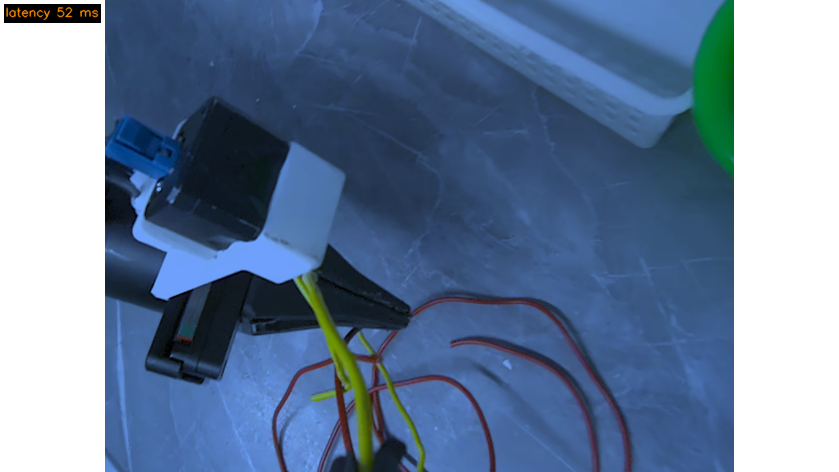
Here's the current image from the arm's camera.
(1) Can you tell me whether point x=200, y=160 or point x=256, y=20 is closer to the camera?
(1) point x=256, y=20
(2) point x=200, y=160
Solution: (2) point x=200, y=160
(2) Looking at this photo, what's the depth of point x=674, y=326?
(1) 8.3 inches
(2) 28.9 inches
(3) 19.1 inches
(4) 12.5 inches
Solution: (4) 12.5 inches
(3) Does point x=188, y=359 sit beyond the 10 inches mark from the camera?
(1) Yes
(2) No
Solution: (2) No
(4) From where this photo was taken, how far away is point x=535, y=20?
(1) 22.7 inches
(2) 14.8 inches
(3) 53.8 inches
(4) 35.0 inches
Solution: (2) 14.8 inches
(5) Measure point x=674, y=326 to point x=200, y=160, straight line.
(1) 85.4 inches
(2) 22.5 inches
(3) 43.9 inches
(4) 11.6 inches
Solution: (4) 11.6 inches
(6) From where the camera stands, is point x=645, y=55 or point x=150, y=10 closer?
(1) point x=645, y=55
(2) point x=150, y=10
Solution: (1) point x=645, y=55
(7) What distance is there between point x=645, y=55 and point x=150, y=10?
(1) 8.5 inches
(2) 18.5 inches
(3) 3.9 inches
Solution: (2) 18.5 inches
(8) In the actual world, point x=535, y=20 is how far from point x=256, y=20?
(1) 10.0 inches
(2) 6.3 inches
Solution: (1) 10.0 inches
